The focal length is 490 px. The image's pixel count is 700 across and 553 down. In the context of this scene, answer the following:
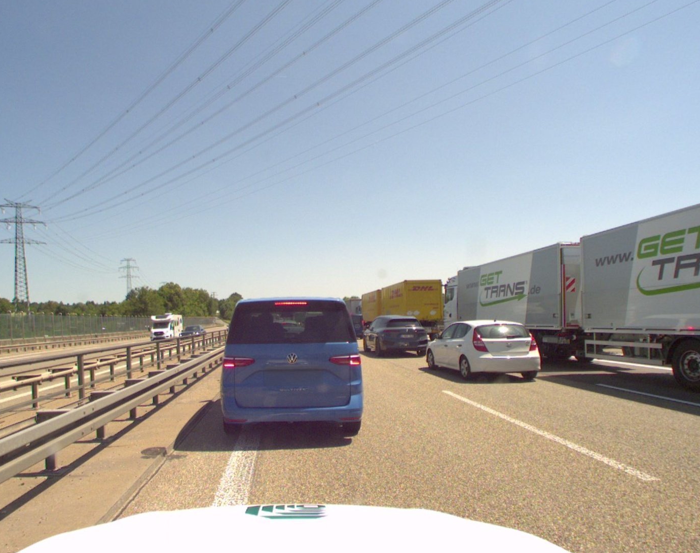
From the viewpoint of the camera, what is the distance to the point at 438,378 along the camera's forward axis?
12744 mm

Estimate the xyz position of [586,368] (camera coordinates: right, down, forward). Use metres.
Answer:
(6.62, 2.68, 15.12)

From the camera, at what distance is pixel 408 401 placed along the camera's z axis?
9275 millimetres

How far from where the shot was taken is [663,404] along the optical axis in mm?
9161

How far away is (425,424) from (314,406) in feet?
6.52

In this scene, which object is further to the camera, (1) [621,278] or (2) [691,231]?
(1) [621,278]

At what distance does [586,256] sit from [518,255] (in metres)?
3.74

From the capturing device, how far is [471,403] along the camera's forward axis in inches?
355

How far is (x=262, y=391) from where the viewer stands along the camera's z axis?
600cm

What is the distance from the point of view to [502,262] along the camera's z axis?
1900 centimetres

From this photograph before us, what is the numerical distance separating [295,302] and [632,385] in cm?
874

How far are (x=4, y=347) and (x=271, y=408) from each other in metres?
40.3

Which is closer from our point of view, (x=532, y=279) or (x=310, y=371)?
(x=310, y=371)

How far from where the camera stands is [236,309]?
6.22m

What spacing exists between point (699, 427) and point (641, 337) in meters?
5.48

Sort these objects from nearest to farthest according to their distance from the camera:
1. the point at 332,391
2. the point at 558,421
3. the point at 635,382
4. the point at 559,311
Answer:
the point at 332,391, the point at 558,421, the point at 635,382, the point at 559,311

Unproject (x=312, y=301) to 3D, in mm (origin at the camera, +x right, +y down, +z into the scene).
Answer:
(-511, 320, 6163)

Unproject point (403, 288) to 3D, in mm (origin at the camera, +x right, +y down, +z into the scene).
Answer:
(3309, 851, 33682)

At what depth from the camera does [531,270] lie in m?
17.0

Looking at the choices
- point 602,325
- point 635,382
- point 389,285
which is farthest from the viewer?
point 389,285

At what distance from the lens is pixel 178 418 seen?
23.2 feet

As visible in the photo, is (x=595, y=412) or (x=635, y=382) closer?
(x=595, y=412)

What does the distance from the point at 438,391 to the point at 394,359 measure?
8583 mm
